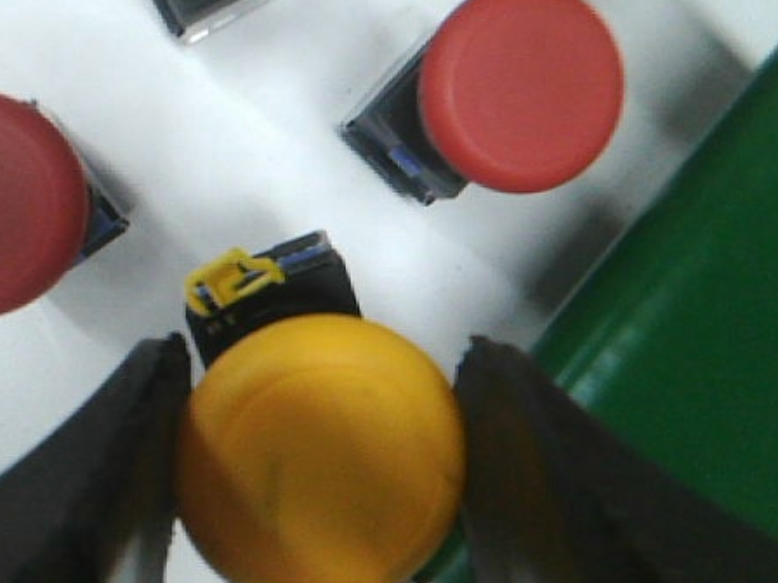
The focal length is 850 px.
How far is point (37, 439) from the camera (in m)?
0.22
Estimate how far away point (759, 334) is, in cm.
17.0
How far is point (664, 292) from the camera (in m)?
0.17
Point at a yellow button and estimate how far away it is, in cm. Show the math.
Pixel: (320, 450)
Opposite edges: (178, 461), (462, 461)
Size in pixels = 462 − 178 = 284 px
Actual size ≈ 3.8 cm
Distance = focal length × actual size / size in pixels = 850 × 3.8 / 284 = 11.4 cm
